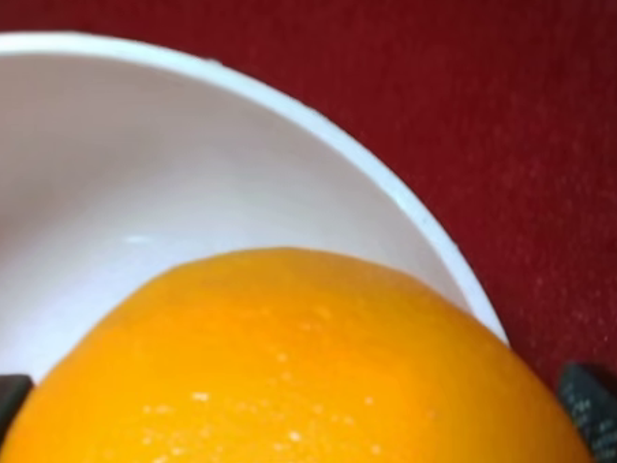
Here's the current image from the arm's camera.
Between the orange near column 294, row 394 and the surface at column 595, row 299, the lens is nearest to the orange near column 294, row 394.
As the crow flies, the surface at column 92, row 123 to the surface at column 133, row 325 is 3 inches.
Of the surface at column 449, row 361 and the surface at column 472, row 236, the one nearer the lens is the surface at column 449, row 361.
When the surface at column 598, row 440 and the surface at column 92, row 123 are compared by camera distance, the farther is the surface at column 92, row 123.
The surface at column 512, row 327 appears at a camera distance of 8 inches.
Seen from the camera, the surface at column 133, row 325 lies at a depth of 3 inches.
